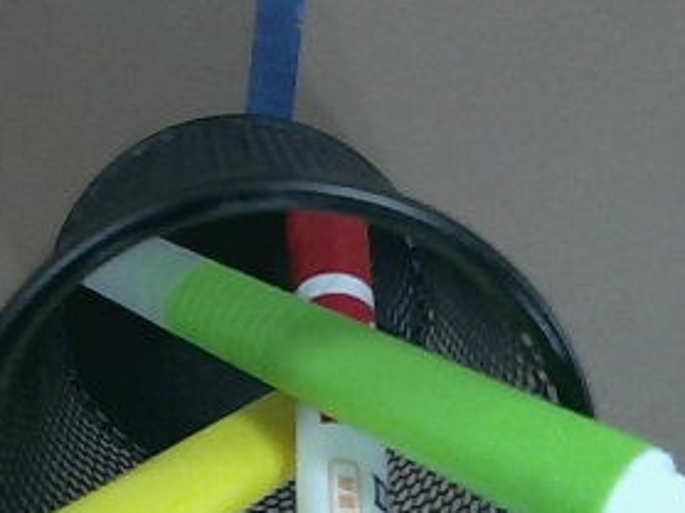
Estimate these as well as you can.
Along the viewing direction, how far away is the point at [151, 304]? Answer in m.
0.184m.

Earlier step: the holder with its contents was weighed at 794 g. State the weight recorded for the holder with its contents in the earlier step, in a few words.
794 g

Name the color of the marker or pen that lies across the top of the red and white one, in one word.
Green

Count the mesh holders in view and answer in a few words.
One mesh holder

From this vantage point, how far off is the light green pen at [405, 390]? Answer in m.
0.150m.

the depth at the point at [190, 28]? Answer in m.
0.232m.

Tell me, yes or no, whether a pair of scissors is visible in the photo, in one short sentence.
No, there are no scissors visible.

Please tell me the depth of the point at [114, 114] as seen from the camera. Answer in m.
0.234m.

